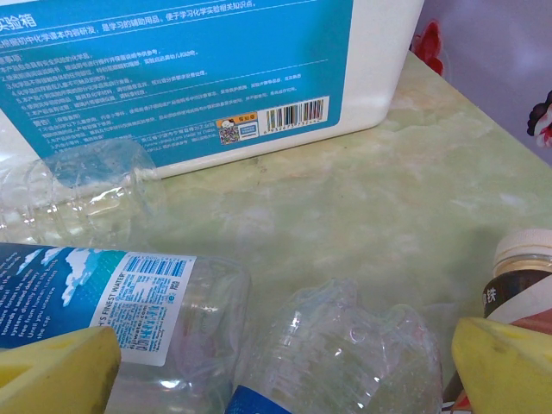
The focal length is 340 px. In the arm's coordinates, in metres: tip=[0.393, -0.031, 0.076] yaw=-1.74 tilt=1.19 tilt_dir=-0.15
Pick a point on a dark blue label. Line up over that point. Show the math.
Dark blue label: at (188, 78)
Where the gripper would land: (292, 400)
Offset right in the image: about -0.047 m
Offset up in the image: about 0.135 m
Image right, in the arm's axes = (cos(yaw), sin(yaw)) = (cos(-1.74), sin(-1.74)) = (-0.168, -0.986)
Image up, in the arm's axes = (-sin(yaw), cos(yaw)) = (0.986, -0.168)
Move = offset right * image right + offset up * image up = -0.047 * (-0.168, -0.986) + 0.135 * (0.986, -0.168) = (0.141, 0.024) m
New position = tip + move = (0.393, -0.031) + (0.141, 0.024) = (0.534, -0.007) m
Distance to move = sqrt(0.141^2 + 0.024^2) = 0.143 m
Lined up before moving (within 0.02 m)? 0.143 >= 0.02, so no
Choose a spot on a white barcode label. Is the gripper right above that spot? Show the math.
White barcode label: at (307, 112)
Where the gripper would land: (292, 400)
Offset right in the image: about 0.017 m
Offset up in the image: about 0.157 m
Image right, in the arm's axes = (cos(yaw), sin(yaw)) = (cos(-1.74), sin(-1.74)) = (-0.168, -0.986)
Image up, in the arm's axes = (-sin(yaw), cos(yaw)) = (0.986, -0.168)
Move = offset right * image right + offset up * image up = 0.017 * (-0.168, -0.986) + 0.157 * (0.986, -0.168) = (0.152, -0.043) m
New position = tip + move = (0.393, -0.031) + (0.152, -0.043) = (0.545, -0.074) m
Distance to move = sqrt(0.152^2 + (-0.043)^2) = 0.158 m
Lined up (within 0.02 m)? 0.158 >= 0.02, so no
